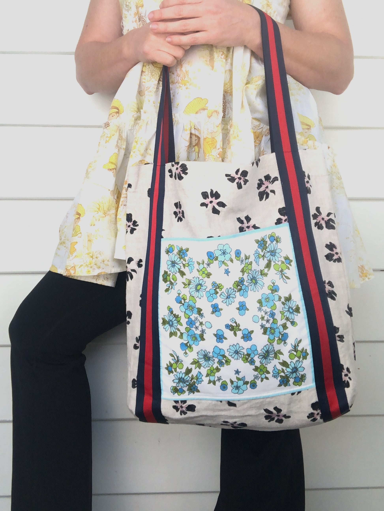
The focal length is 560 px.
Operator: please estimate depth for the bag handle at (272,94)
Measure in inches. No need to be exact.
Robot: Around 36 in.
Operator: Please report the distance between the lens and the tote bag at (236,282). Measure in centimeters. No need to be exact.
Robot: Around 88 cm.
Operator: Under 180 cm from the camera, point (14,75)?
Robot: Yes.
